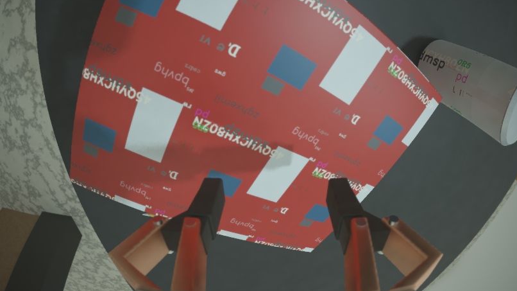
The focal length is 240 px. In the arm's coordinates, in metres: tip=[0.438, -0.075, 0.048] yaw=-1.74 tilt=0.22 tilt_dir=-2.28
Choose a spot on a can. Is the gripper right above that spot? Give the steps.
Can: pixel (481, 88)
Where the gripper would land: (265, 153)
Gap right in the image ≈ 0.173 m
Gap up in the image ≈ 0.049 m
Image right, in the arm's axes = (cos(yaw), sin(yaw)) = (cos(-1.74), sin(-1.74)) = (-0.168, -0.986)
Image up, in the arm's axes = (-sin(yaw), cos(yaw)) = (0.986, -0.168)
Move = gap right · image right + gap up · image up = 0.173 · (-0.168, -0.986) + 0.049 · (0.986, -0.168) = (0.019, -0.179) m
Target = tip + move = (0.438, -0.075) + (0.019, -0.179) = (0.457, -0.254) m
Distance to move = √(0.019² + (-0.179)²) = 0.180 m
Lined up (within 0.02 m)? 0.180 ≥ 0.02, so no
